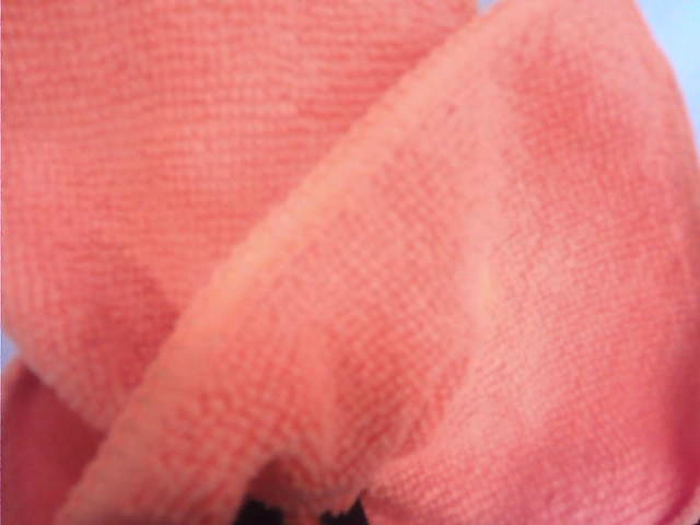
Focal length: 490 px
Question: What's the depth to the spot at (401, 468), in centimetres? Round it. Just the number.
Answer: 9

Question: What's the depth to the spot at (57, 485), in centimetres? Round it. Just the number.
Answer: 7

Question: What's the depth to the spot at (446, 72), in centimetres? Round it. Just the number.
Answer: 7

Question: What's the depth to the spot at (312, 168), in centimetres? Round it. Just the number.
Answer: 7

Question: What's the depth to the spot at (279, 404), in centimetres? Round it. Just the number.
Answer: 7

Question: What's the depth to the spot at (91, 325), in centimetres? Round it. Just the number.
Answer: 7

